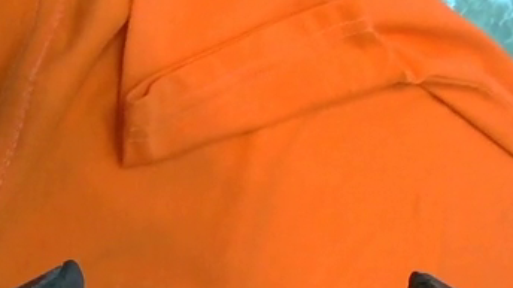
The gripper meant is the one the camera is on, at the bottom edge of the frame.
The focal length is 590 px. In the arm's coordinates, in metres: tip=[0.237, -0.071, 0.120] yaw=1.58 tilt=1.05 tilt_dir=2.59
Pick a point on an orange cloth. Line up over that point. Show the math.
Orange cloth: pixel (213, 105)
Spot straight below the gripper: (63, 244)
Gap right in the picture ≈ 0.066 m
Gap up in the picture ≈ 0.059 m
Picture right, in the arm's axes = (cos(yaw), sin(yaw)) = (cos(1.58), sin(1.58)) = (-0.009, 1.000)
Picture up, in the arm's axes = (-sin(yaw), cos(yaw)) = (-1.000, -0.009)
Move = gap right · picture right + gap up · picture up = 0.066 · (-0.009, 1.000) + 0.059 · (-1.000, -0.009) = (-0.060, 0.065) m
New position = tip + move = (0.237, -0.071) + (-0.060, 0.065) = (0.177, -0.006) m
Distance to move = √((-0.060)² + 0.065²) = 0.088 m
Lined up before moving (within 0.02 m)? 0.088 ≥ 0.02, so no
